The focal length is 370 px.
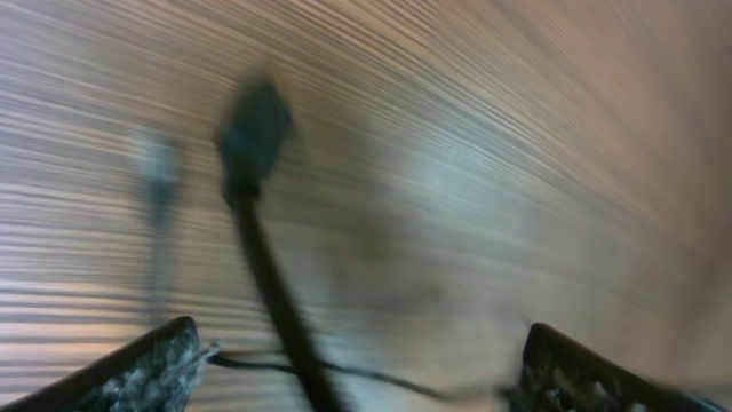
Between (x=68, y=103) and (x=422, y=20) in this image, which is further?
(x=422, y=20)

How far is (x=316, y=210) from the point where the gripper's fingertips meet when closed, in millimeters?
84

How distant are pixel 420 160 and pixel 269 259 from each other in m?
0.090

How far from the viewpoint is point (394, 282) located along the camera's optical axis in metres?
0.212

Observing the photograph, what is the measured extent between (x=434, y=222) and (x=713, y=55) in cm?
33.8

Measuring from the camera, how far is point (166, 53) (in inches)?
4.75

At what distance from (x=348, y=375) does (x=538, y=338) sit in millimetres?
154

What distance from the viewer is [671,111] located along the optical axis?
33.1cm

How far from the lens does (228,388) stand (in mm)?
176

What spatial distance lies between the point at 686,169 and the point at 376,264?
39.8cm

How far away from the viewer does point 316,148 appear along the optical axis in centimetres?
16.0

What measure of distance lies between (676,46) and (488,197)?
0.223 m

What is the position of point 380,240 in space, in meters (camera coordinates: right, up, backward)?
(0.007, -0.018, -0.196)

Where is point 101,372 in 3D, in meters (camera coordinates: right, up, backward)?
(-0.046, -0.028, -0.063)

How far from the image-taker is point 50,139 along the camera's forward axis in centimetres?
11.2

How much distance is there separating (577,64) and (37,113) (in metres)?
0.274

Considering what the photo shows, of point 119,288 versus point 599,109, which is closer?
point 119,288

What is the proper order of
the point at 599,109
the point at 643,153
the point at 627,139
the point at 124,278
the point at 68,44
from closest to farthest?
the point at 68,44, the point at 124,278, the point at 599,109, the point at 627,139, the point at 643,153

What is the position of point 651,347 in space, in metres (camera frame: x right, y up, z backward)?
(0.426, -0.210, -0.550)

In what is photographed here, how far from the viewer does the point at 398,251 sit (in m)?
0.206

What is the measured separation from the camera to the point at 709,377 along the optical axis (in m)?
0.707

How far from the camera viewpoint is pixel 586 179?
0.948ft

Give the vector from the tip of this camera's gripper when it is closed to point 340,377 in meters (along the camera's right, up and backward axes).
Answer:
(-0.014, -0.064, -0.118)

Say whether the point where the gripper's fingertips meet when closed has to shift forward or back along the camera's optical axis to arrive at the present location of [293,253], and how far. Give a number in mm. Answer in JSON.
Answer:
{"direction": "forward", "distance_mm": 75}

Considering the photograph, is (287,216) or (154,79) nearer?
(154,79)

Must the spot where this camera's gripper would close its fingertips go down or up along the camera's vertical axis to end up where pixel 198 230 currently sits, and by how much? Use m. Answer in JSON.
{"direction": "up", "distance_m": 0.025}

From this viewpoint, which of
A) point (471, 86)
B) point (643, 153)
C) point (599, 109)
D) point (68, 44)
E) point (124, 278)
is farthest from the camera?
point (643, 153)
